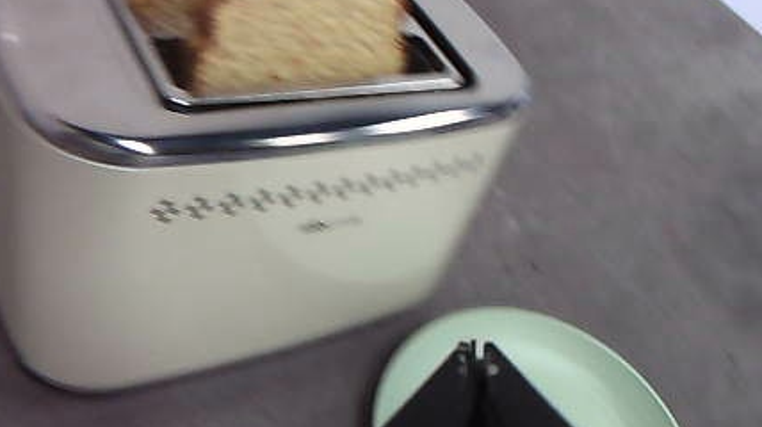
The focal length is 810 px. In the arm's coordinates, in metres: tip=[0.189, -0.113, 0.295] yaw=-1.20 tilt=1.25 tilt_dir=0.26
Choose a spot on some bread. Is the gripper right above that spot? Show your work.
Bread: at (299, 29)
Spot straight below the gripper: below the image
Gap right in the image ≈ -0.053 m
Gap up in the image ≈ 0.244 m
Image right, in the arm's axes = (cos(yaw), sin(yaw)) = (cos(-1.20), sin(-1.20)) = (0.362, -0.932)
Image up, in the arm's axes = (-sin(yaw), cos(yaw)) = (0.932, 0.362)
Move = gap right × image right + gap up × image up = -0.053 × (0.362, -0.932) + 0.244 × (0.932, 0.362) = (0.208, 0.138) m
Goal = tip + move = (0.189, -0.113) + (0.208, 0.138) = (0.397, 0.025) m
Distance to move = √(0.208² + 0.138²) = 0.250 m
Lined up (within 0.02 m)? 0.250 ≥ 0.02, so no
